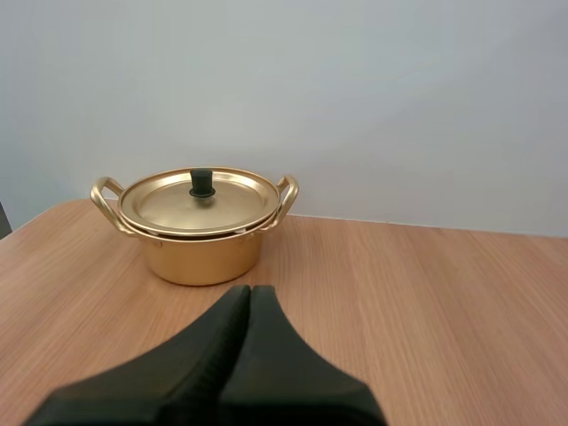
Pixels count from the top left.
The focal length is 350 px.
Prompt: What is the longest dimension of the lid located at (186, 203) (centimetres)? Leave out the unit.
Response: 15.9

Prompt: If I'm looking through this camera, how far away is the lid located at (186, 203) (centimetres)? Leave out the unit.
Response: 35.2

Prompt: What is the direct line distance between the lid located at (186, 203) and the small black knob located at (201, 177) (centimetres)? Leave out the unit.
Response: 3.1

